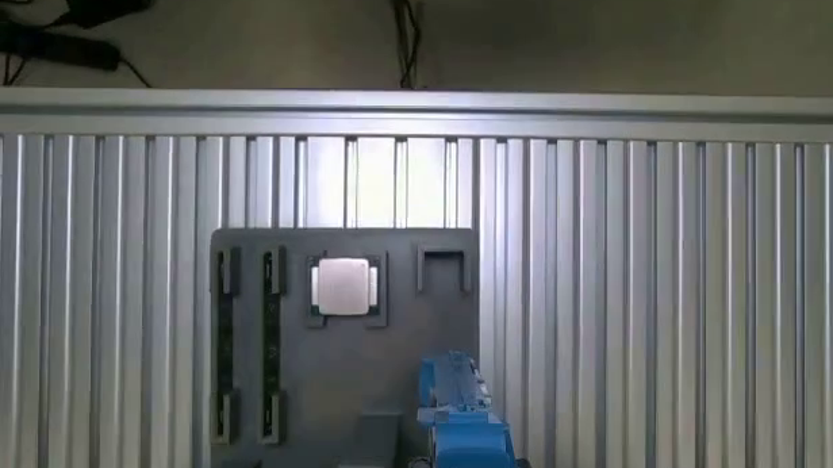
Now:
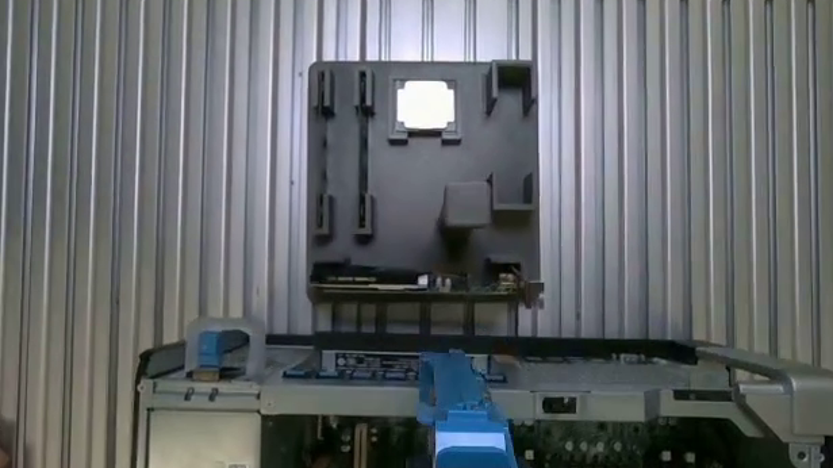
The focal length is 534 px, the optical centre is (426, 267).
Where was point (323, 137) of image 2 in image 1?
[227, 322]
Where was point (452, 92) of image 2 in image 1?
[375, 271]
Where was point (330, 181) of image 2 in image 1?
[236, 374]
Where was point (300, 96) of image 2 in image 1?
[203, 269]
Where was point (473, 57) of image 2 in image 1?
[405, 220]
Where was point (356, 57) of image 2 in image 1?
[268, 222]
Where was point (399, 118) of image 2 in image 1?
[314, 301]
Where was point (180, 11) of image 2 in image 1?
[63, 167]
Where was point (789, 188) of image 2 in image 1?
[770, 371]
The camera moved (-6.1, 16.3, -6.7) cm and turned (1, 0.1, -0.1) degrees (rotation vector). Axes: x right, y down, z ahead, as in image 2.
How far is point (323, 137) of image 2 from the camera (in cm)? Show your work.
In image 1: (227, 322)
Lens distortion: small
Corrected for the turn = (227, 322) rotated by (-1, -0.1, 0.1) degrees = (225, 331)
Shift in y = 331 − 137 = 194 px
Pixels from centre = 331 − 267 = 64 px
Depth = (focal length × move down − pixels from centre × move ahead) / shift = (534 × 16.3 − 64 × (-6.7)) / 194 = (8704.2 − (-428.8)) / 194 = 9133 / 194 = 47.1 cm
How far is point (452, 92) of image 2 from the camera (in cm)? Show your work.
In image 1: (375, 271)
Lens distortion: small
Corrected for the turn = (375, 271) rotated by (-1, -0.1, 0.1) degrees = (374, 280)
Shift in y = 280 − 92 = 188 px
Pixels from centre = 280 − 267 = 13 px
Depth = (focal length × move down − pixels from centre × move ahead) / shift = (534 × 16.3 − 13 × (-6.7)) / 188 = (8704.2 − (-87.1)) / 188 = 8791.3 / 188 = 46.8 cm
